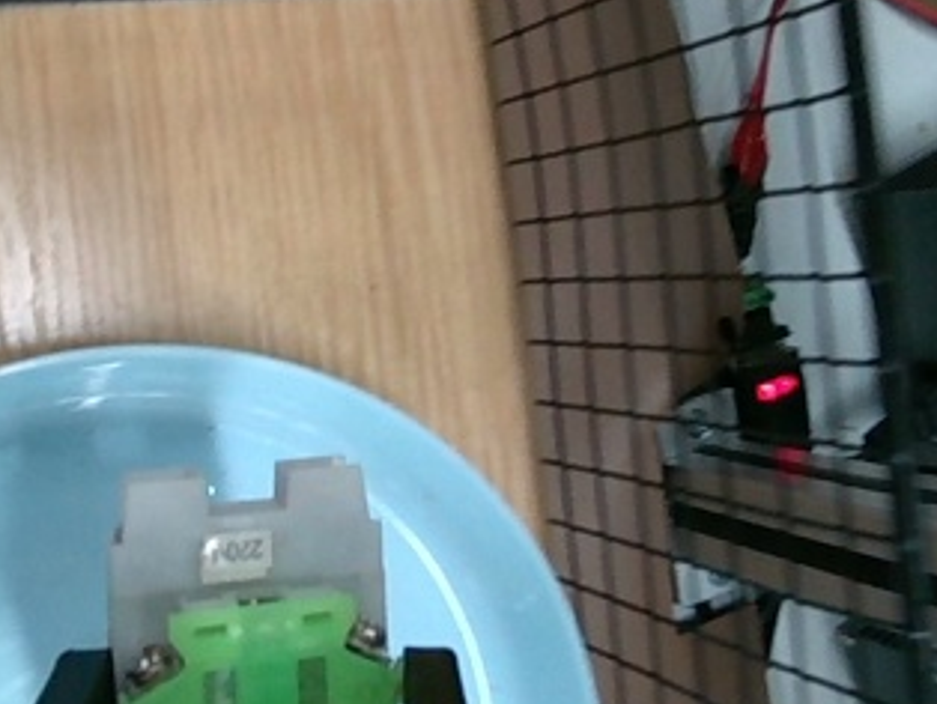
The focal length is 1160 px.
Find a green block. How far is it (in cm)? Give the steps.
Pixel: (273, 684)
Edges: (124, 701), (384, 661)
Span in the image = √((384 - 124)² + (701 - 661)²) = 263 px
Actual span ≈ 3.5 cm
Depth = focal length × actual span / span in the image = 1160 × 3.5 / 263 = 15.4 cm
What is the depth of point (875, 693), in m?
0.485
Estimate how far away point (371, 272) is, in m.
0.234
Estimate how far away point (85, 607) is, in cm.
20.4
